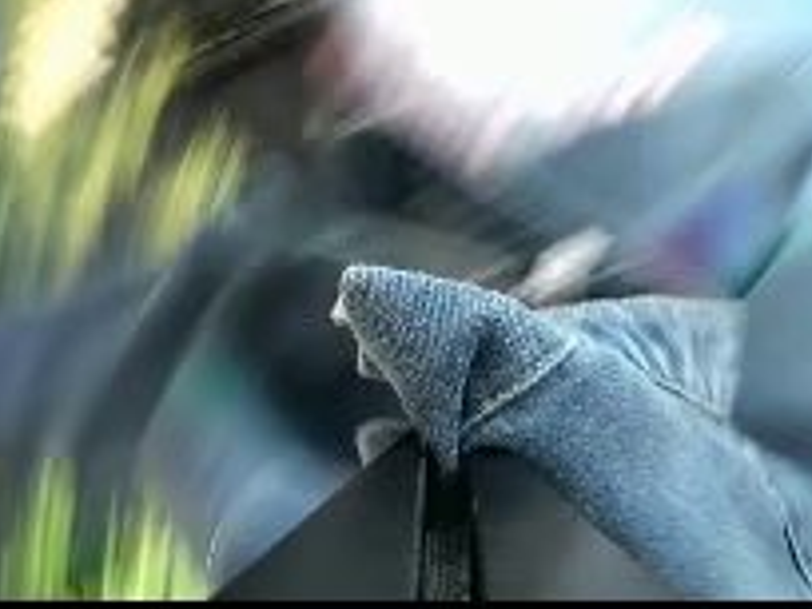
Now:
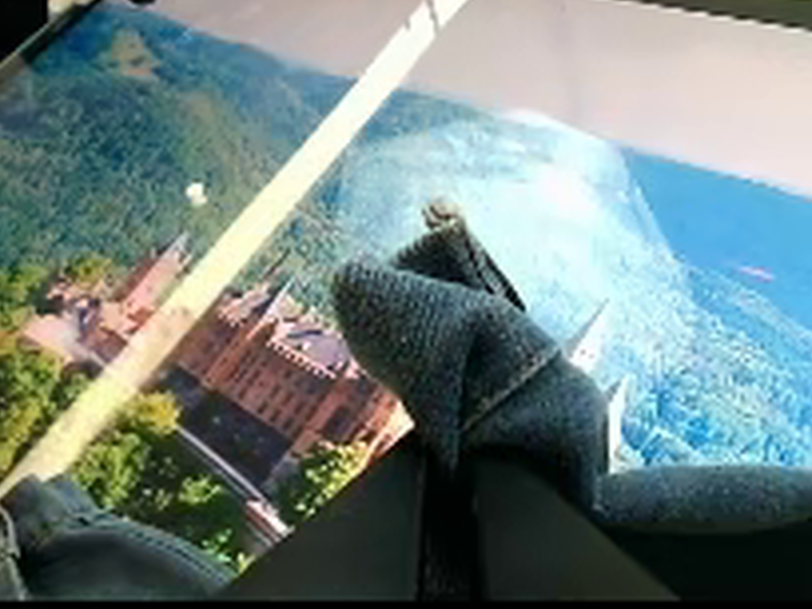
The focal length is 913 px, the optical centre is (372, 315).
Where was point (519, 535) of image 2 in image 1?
on the gripper
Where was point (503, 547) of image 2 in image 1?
on the gripper
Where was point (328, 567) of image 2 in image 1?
on the gripper
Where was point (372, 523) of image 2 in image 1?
on the gripper
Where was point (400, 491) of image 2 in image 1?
on the gripper
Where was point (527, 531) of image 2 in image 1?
on the gripper
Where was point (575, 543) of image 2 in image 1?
on the gripper
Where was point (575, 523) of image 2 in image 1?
on the gripper
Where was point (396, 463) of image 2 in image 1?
on the gripper
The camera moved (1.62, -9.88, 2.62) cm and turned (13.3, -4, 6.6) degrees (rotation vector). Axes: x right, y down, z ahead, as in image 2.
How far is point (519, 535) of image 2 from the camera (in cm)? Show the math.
In image 1: it moves with the camera, so can't triangulate
Depth ≈ 11.9 cm
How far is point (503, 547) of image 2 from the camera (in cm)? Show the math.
In image 1: it moves with the camera, so can't triangulate
Depth ≈ 11.8 cm
